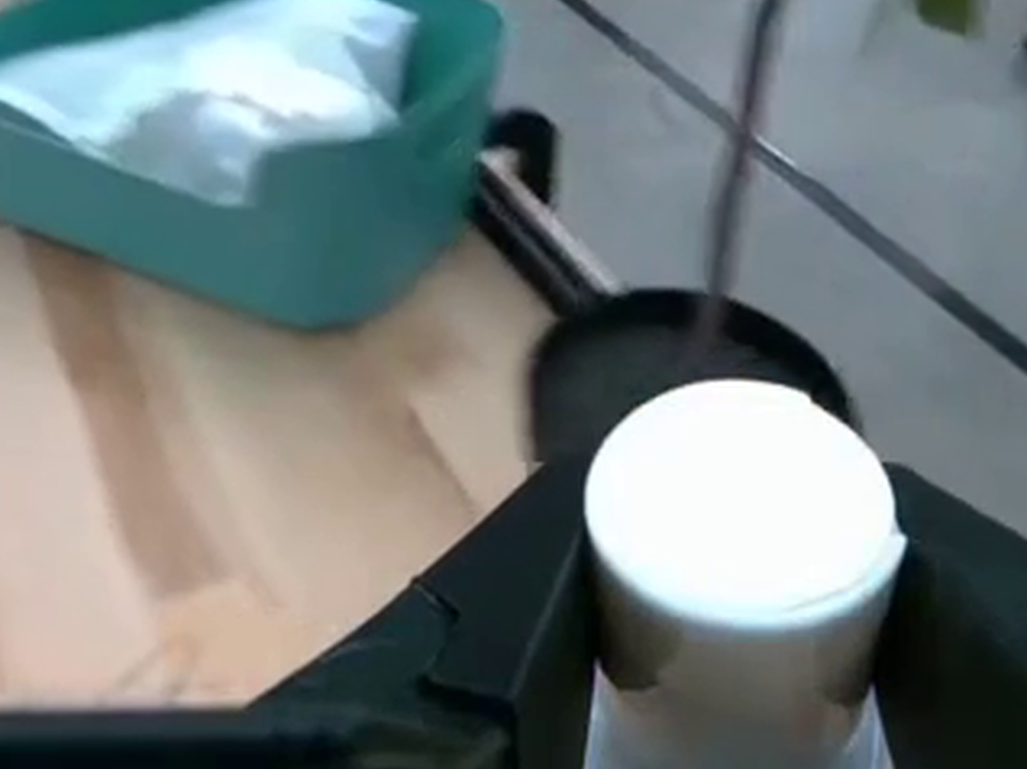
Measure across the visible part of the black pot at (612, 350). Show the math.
True size ≈ 11.3 cm
Edges: (529, 382), (815, 350)
Apparent size = √((815 - 529)² + (382 - 350)²) = 288 px
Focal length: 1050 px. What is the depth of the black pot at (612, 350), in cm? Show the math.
Distance from the camera = focal length · true size / apparent size = 1050 · 11.3 / 288 = 41.2 cm
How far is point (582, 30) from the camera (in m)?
2.962
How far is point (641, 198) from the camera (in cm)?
230.8
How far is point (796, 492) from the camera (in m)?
0.087
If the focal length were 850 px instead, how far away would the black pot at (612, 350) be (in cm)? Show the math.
Distance from the camera = focal length · true size / apparent size = 850 · 11.3 / 288 = 33.4 cm
